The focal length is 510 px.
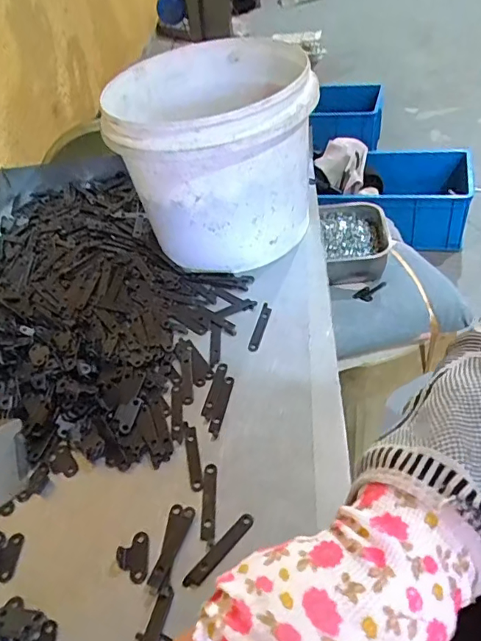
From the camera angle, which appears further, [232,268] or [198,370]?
[232,268]

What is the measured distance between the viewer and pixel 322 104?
207.5 centimetres

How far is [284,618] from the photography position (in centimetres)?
20.1

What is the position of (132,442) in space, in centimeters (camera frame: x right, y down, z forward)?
(-7.7, 8.7, 36.4)

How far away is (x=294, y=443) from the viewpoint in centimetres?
35.1

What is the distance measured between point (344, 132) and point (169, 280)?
189.8 cm

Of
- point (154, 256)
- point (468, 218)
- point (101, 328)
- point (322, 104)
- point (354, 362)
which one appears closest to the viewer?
point (101, 328)

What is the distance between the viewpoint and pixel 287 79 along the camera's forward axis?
507mm

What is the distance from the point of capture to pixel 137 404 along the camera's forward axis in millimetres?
386

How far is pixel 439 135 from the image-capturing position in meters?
2.547

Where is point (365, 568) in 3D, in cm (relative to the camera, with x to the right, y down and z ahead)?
(5.1, 10.2, 21.0)

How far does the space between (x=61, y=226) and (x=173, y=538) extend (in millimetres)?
386

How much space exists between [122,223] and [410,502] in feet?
1.445

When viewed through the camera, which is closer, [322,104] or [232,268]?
[232,268]

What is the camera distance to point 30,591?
0.304 metres

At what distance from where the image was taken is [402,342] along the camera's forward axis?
79.3 cm

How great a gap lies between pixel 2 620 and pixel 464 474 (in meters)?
0.262

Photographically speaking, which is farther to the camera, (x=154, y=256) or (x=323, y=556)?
(x=154, y=256)

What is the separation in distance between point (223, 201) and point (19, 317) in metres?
0.219

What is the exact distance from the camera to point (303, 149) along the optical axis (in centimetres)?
45.9

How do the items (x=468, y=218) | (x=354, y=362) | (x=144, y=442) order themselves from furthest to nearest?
1. (x=468, y=218)
2. (x=354, y=362)
3. (x=144, y=442)

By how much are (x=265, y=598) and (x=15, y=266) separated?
44.2 cm

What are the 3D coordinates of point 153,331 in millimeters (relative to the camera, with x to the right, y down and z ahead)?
(-76, 9, 443)
